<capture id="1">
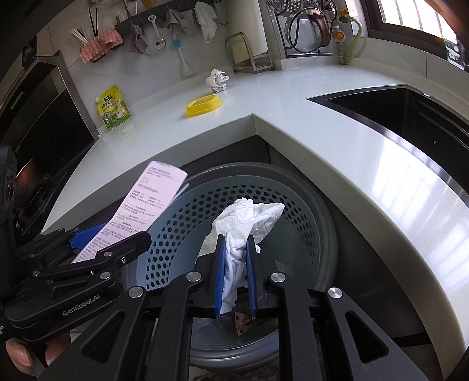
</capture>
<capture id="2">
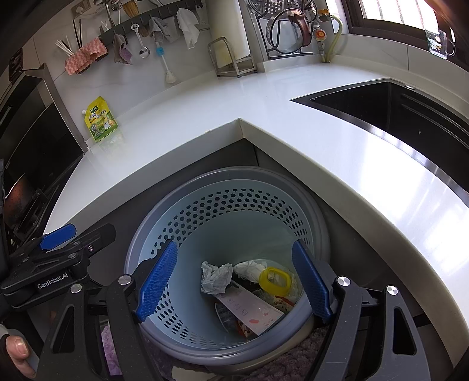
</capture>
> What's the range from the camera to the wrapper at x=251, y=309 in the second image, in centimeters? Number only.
26.4
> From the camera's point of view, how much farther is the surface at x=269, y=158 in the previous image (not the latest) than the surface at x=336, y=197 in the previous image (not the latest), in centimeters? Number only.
18.7
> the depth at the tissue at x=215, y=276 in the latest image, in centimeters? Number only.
33.2
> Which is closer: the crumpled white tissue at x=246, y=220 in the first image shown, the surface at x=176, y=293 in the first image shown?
surface at x=176, y=293 in the first image shown
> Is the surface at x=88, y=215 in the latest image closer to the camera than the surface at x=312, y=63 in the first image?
yes
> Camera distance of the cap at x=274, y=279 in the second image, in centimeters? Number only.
35.0
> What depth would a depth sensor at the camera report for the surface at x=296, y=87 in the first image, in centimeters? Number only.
32.1
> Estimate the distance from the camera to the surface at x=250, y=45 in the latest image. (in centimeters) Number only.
50.4
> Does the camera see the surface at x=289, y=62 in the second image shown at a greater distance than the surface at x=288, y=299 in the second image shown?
yes
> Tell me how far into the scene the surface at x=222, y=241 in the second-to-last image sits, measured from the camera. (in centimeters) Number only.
10.9
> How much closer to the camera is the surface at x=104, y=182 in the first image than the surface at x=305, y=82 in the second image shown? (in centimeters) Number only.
10.5
